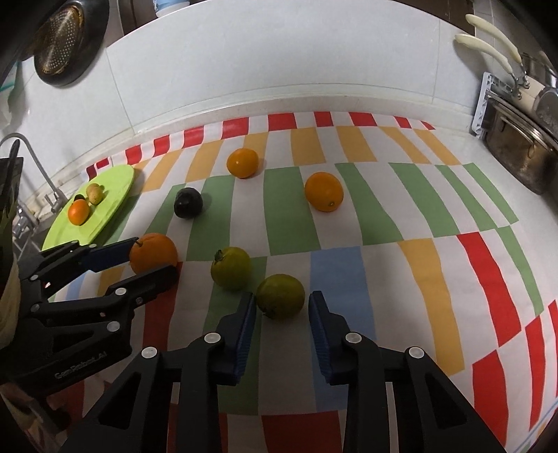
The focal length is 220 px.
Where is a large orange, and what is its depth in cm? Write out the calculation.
Location: (322, 187)
Edge pixels: (311, 204), (337, 178)
Apparent span = √((337 − 311)² + (204 − 178)²) = 37 px
Physical span ≈ 3.0 cm
Distance = focal length × physical span / apparent span = 220 × 3.0 / 37 = 17.8 cm
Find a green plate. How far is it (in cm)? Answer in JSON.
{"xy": [117, 179], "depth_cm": 25.5}
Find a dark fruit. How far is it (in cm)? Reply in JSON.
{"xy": [188, 203], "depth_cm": 17.9}
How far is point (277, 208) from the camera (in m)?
0.188
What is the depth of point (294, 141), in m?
0.265
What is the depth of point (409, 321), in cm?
11.4
